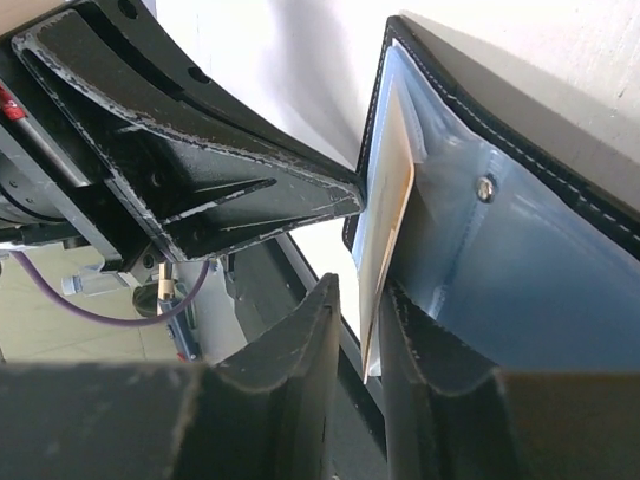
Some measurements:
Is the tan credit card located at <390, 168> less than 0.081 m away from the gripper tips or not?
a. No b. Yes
b.

